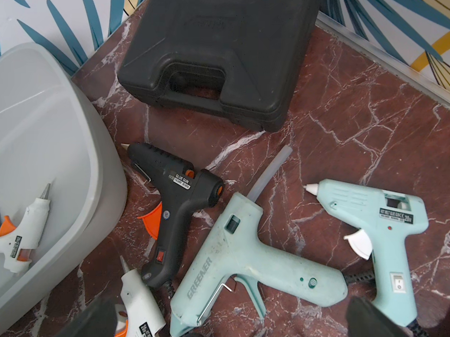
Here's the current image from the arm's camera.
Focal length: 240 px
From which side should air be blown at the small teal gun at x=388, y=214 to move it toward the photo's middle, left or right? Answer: Right
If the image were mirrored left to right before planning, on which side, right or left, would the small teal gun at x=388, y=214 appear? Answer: Left
